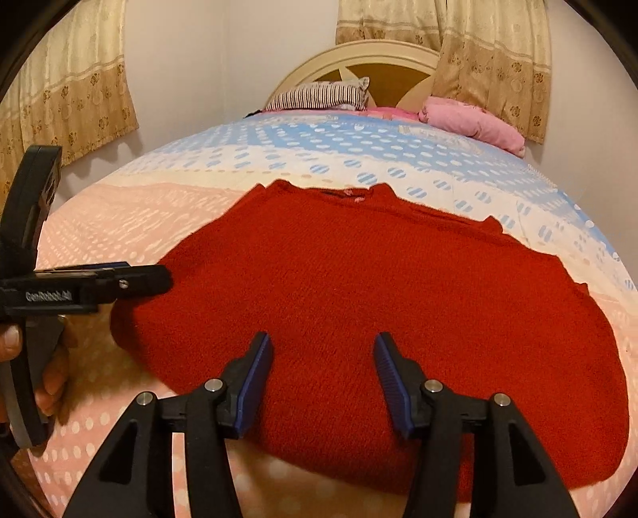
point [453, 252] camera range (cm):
19.3
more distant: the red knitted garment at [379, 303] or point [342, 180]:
point [342, 180]
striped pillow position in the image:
[319, 96]
